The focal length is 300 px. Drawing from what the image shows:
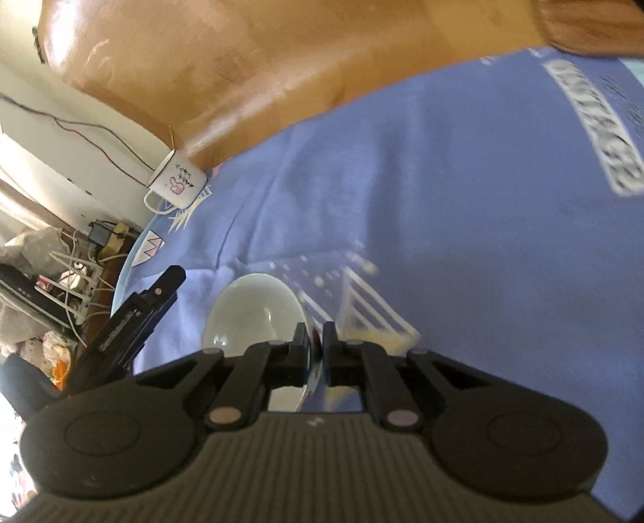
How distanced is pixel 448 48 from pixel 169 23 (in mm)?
391

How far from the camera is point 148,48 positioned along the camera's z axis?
347 millimetres

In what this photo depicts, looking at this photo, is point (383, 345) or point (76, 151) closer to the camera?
point (383, 345)

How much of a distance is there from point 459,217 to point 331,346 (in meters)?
0.12

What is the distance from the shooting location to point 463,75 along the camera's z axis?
23.2 centimetres

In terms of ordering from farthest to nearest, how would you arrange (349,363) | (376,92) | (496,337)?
1. (376,92)
2. (496,337)
3. (349,363)

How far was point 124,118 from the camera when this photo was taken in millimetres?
514

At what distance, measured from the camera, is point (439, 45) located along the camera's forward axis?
267mm

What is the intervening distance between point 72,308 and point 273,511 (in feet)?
2.74

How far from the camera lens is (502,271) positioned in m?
0.14

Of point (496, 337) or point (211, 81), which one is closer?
point (496, 337)

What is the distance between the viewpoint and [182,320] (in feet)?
1.03

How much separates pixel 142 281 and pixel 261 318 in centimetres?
39.0

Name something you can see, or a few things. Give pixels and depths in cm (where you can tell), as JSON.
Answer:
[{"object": "small white bowl", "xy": [252, 310], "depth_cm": 17.3}, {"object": "cluttered shelf", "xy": [48, 290]}, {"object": "blue cloth", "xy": [463, 209], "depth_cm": 17.2}, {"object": "mug", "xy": [177, 185], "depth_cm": 47.0}]

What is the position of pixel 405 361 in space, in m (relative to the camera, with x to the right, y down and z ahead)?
(0.030, 0.033, 0.088)

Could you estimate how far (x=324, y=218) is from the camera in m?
0.25

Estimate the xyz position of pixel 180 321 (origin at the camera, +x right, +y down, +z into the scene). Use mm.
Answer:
(-151, 74, 317)

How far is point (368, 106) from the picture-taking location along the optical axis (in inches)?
11.75
